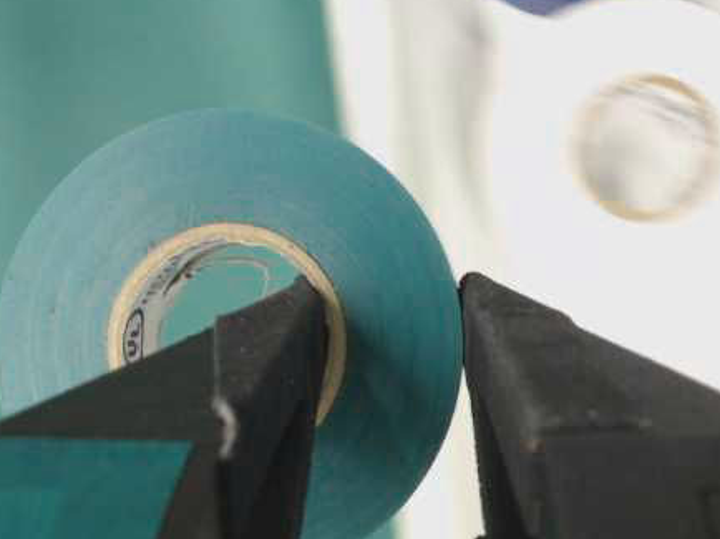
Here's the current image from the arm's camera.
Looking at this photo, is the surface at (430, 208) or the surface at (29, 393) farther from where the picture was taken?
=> surface at (430, 208)
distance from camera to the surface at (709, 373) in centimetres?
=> 26.2
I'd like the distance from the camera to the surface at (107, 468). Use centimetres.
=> 8.4
